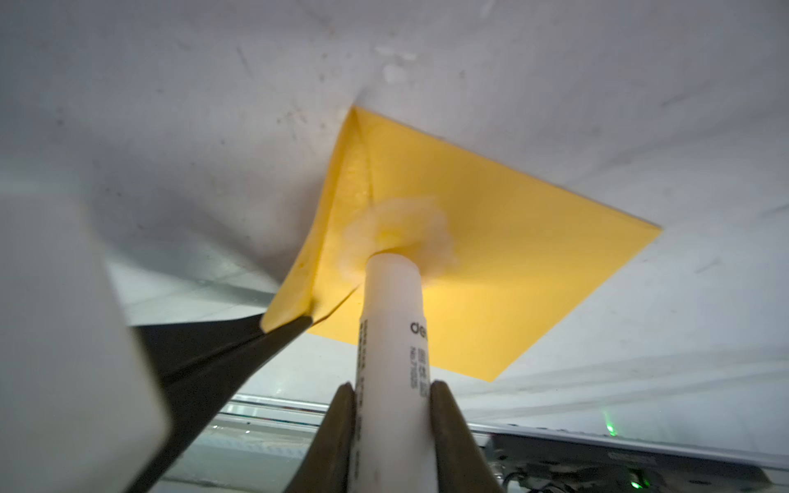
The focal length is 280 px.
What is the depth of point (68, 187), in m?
0.108
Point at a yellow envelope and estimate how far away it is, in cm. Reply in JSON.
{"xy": [540, 243], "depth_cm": 10.3}
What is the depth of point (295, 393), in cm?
20.5
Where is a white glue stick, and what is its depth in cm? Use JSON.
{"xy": [393, 450], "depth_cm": 7.0}
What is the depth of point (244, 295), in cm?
14.0
